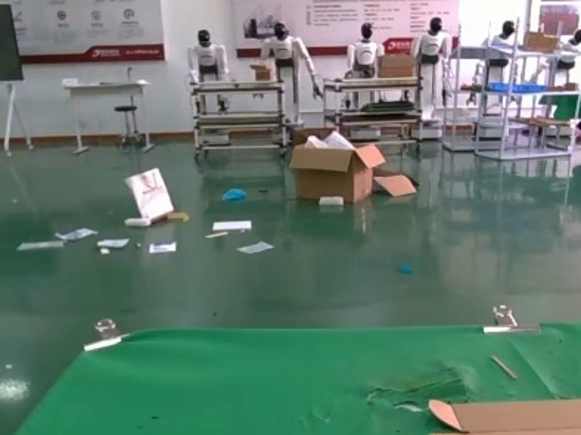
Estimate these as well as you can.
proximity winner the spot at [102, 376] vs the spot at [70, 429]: the spot at [70, 429]
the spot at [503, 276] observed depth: 2.9 meters
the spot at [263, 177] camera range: 5.0 meters
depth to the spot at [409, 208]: 4.0 meters
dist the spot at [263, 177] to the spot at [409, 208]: 1.5 meters
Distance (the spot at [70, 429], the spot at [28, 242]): 3.2 meters
